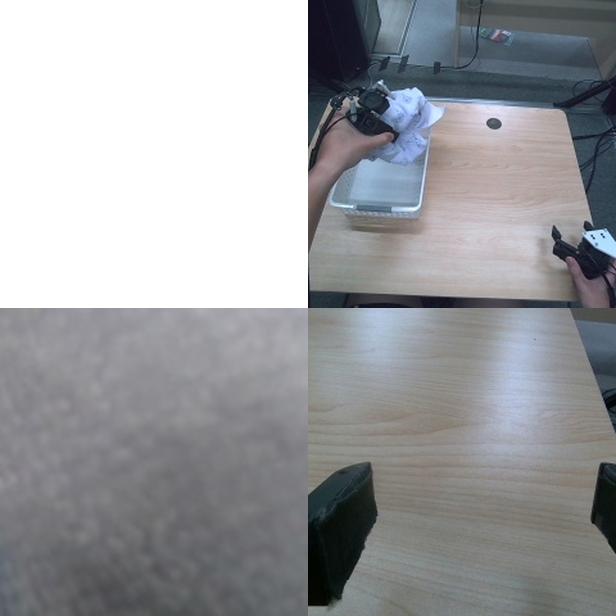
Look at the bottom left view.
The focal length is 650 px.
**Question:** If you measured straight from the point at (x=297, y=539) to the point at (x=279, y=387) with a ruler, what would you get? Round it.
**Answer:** approx. 1 centimeter

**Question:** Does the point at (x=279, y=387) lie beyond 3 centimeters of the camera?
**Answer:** yes

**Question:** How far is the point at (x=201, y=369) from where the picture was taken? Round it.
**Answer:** approx. 5 centimeters

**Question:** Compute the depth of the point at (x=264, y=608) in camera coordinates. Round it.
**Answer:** approx. 5 centimeters

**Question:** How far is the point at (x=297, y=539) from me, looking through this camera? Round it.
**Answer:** approx. 5 centimeters

